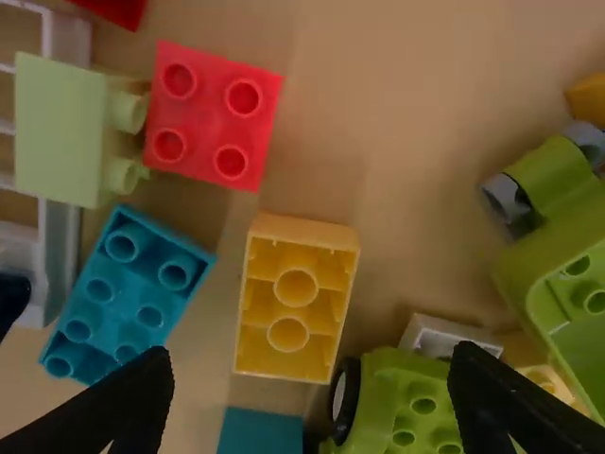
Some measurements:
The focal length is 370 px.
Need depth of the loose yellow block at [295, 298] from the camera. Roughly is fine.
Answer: ~0.11 m
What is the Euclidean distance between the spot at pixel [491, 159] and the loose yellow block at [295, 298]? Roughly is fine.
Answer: ~0.08 m
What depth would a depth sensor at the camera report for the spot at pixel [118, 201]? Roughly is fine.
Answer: ~0.12 m
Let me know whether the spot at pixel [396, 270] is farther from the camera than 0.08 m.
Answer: Yes
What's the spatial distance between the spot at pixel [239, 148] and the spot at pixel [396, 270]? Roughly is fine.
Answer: ~0.07 m
